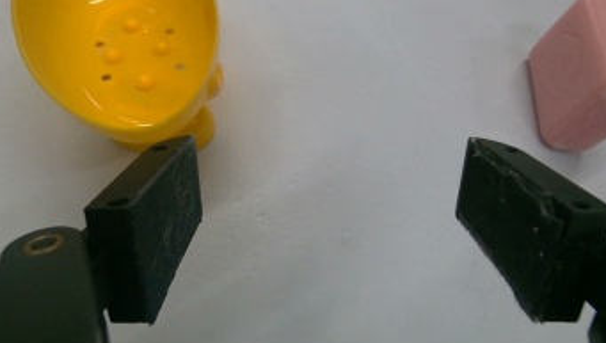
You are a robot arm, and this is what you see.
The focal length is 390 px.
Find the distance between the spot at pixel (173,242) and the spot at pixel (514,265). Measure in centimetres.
Roughly 7.7 cm
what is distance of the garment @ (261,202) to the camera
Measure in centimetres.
The camera can't see the garment from here.
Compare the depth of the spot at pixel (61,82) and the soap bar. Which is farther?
The soap bar
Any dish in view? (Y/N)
Y
